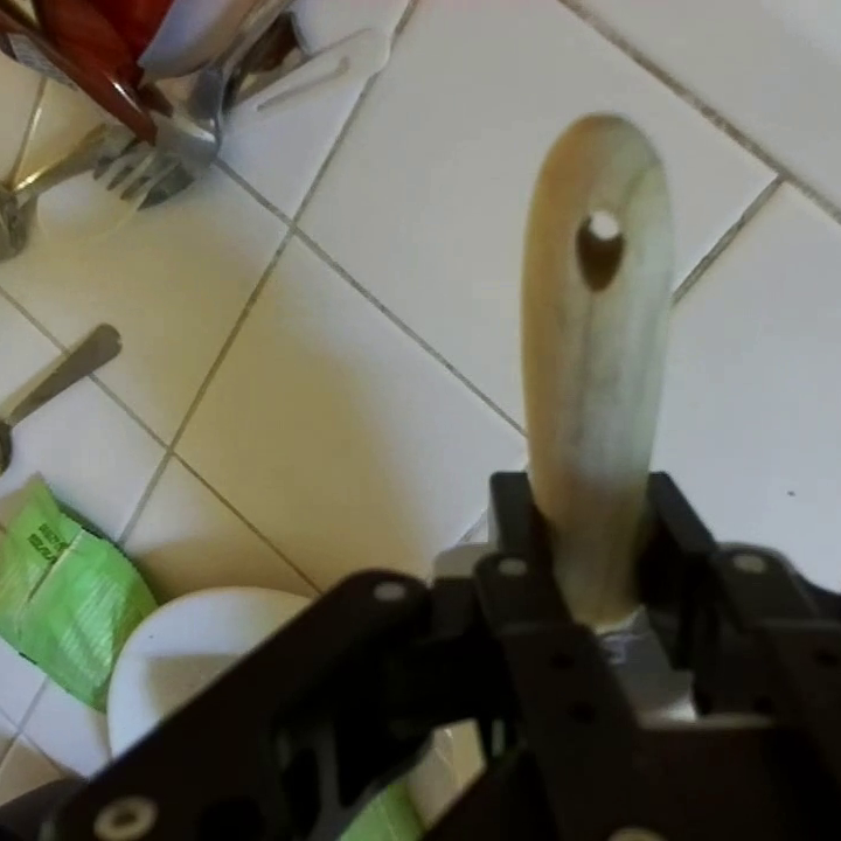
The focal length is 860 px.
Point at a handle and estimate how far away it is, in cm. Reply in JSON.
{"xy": [598, 249], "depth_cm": 14.1}
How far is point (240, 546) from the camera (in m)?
0.349
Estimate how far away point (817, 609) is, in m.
0.117
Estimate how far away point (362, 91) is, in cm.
26.5
